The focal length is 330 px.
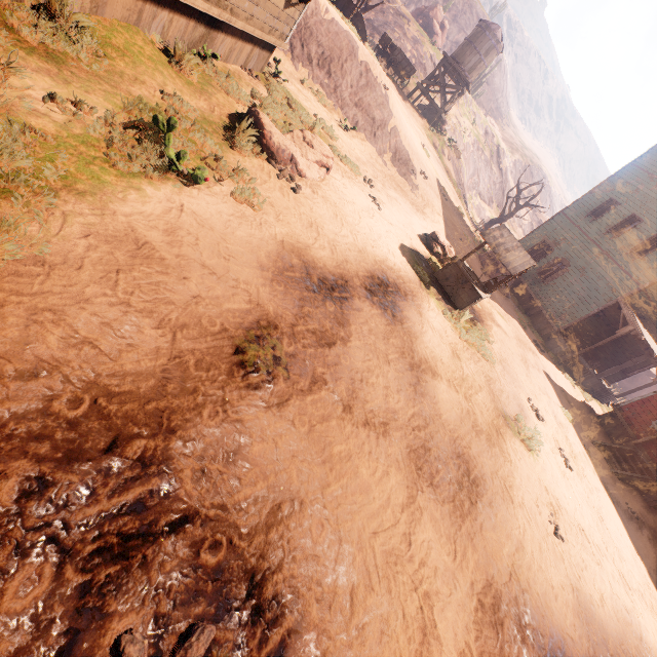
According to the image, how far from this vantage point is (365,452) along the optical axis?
3893 millimetres

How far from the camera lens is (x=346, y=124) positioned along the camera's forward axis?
13656 mm

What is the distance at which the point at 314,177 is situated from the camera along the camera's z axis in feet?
26.3

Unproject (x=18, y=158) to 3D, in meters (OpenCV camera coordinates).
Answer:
(-2.73, -1.50, 2.89)

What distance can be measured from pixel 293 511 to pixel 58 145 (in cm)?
423

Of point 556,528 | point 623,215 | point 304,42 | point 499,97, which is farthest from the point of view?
point 499,97

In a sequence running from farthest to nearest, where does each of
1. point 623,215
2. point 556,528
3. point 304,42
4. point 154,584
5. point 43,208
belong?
point 623,215
point 304,42
point 556,528
point 43,208
point 154,584

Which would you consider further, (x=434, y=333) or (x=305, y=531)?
(x=434, y=333)

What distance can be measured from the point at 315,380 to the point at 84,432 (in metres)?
2.34

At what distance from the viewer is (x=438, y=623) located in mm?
3197

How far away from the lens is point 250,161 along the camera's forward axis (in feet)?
20.1

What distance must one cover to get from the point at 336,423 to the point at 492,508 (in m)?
3.06

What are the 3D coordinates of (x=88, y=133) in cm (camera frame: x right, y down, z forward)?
(-269, -218, 368)

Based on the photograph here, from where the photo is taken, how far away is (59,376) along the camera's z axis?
2242 mm

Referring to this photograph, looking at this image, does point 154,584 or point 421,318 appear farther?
point 421,318

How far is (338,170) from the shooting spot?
9.82 m

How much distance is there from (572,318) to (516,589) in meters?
18.1

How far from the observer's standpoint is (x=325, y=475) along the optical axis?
3.32m

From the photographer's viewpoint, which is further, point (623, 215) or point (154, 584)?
point (623, 215)

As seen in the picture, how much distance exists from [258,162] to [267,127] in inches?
28.2

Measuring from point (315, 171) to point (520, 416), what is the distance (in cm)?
784

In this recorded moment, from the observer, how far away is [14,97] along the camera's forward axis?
3281mm

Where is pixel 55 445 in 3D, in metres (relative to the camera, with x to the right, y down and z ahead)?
(-1.70, 0.73, 2.05)
